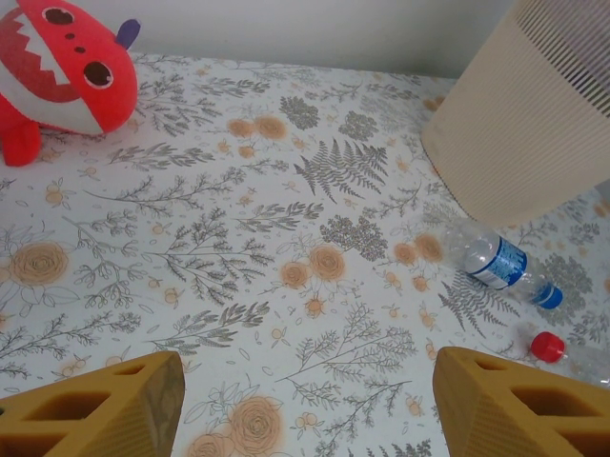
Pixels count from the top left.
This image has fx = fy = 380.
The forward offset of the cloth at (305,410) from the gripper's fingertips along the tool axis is 6.0 in.
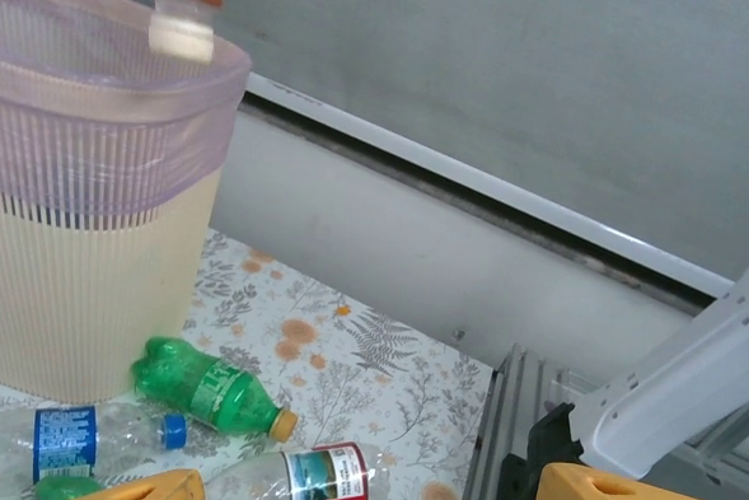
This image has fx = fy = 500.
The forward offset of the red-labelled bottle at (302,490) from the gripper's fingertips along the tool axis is 8.9 in.
